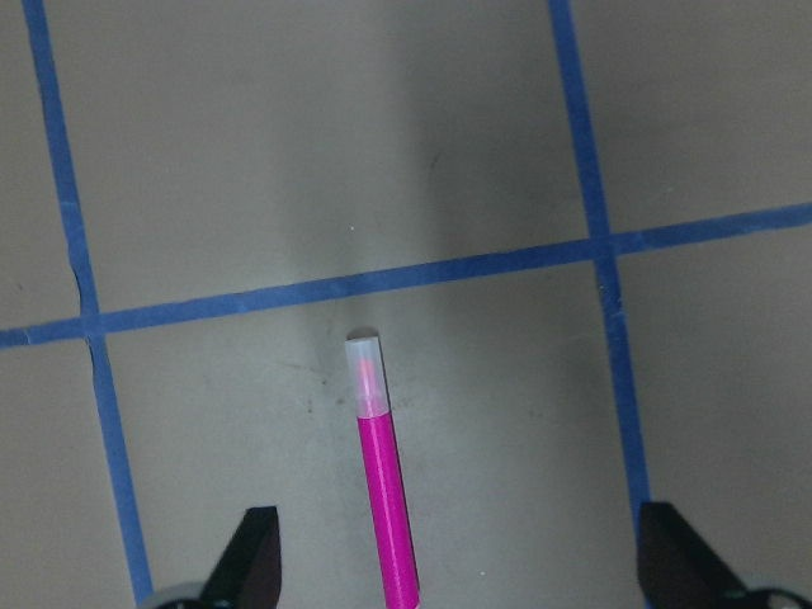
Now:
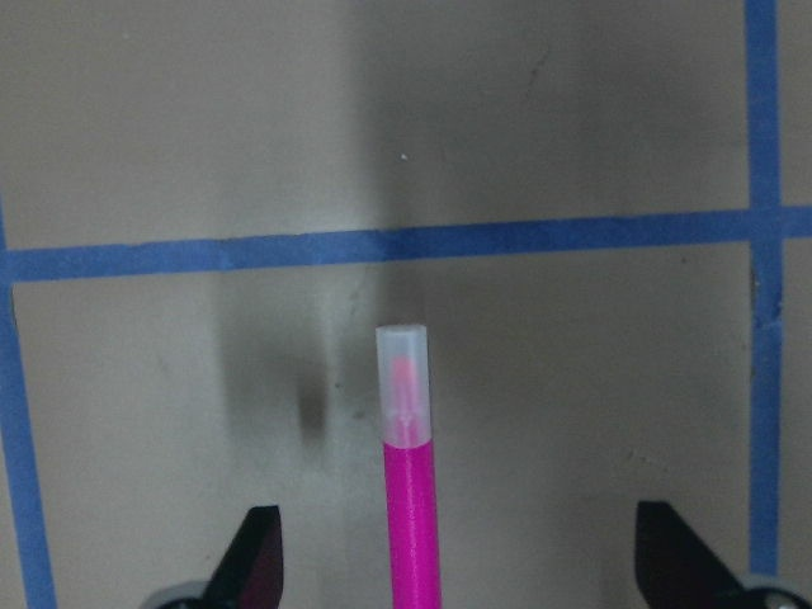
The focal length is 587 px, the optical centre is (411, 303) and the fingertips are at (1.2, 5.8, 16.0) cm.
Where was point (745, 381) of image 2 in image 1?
[604, 354]
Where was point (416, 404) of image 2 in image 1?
[375, 388]
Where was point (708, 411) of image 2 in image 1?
[581, 378]
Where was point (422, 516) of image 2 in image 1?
[387, 462]
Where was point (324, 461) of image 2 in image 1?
[319, 435]
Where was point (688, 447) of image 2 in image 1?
[571, 403]
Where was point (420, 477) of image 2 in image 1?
[383, 436]
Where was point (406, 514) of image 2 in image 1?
[376, 462]
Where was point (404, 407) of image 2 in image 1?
[367, 391]
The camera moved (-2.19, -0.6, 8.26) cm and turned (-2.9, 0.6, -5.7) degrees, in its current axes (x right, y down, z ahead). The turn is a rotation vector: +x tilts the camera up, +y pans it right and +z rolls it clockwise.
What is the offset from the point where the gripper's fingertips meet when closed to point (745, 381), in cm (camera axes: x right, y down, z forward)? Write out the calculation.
Same point in image 1: (604, 354)
Lens distortion: small
Without the rotation = (604, 354) rotated by (2.9, -0.6, 5.7) degrees = (592, 343)
Shift in x = 592 - 745 = -153 px
Pixels from centre = 592 - 411 = 181 px
Depth = (focal length * move right - pixels from centre * move ahead) / shift = (587 * (-2.19) - 181 * 8.26) / (-153) = (-1285.53 - 1495.06) / (-153) = -2780.59 / (-153) = 18.2 cm
Right of the camera = (x - centre x) * depth / focal length = (745 - 411) * 18.2 / 587 = 10.4 cm
Down from the camera = (y - centre y) * depth / focal length = (381 - 303) * 18.2 / 587 = 2.4 cm
From the fingertips = (right, down, depth) - fingertips = (10.4, 2.4, 18.2) - (1.2, 5.8, 16.0) = (9.2, -3.4, 2.2) cm
Would the fingertips close on that exact spot? no
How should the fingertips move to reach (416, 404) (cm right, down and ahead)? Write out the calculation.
Same point in image 1: (375, 388)
Lens distortion: small
Without the rotation = (375, 388) rotated by (2.9, -0.6, 5.7) degrees = (362, 354)
Shift in x = 362 - 416 = -54 px
Pixels from centre = 362 - 411 = -49 px
Depth = (focal length * move right - pixels from centre * move ahead) / shift = (587 * (-2.19) - (-49) * 8.26) / (-54) = (-1285.53 - (-404.74)) / (-54) = -880.79 / (-54) = 16.3 cm
Right of the camera = (x - centre x) * depth / focal length = (416 - 411) * 16.3 / 587 = 0.1 cm
Down from the camera = (y - centre y) * depth / focal length = (404 - 303) * 16.3 / 587 = 2.8 cm
From the fingertips = (right, down, depth) - fingertips = (0.1, 2.8, 16.3) - (1.2, 5.8, 16.0) = (-1.1, -3.0, 0.3) cm
Would the fingertips close on that exact spot? no
